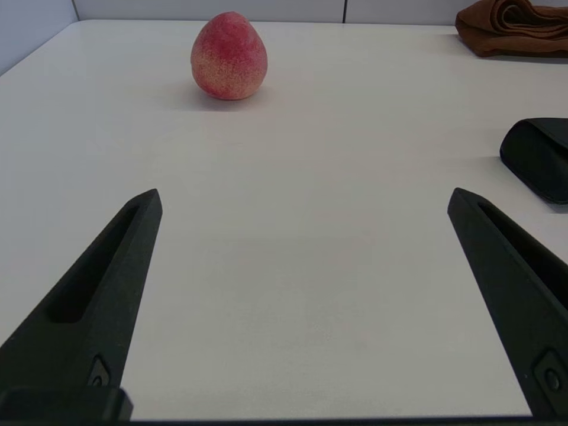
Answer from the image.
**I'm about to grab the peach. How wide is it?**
74 millimetres

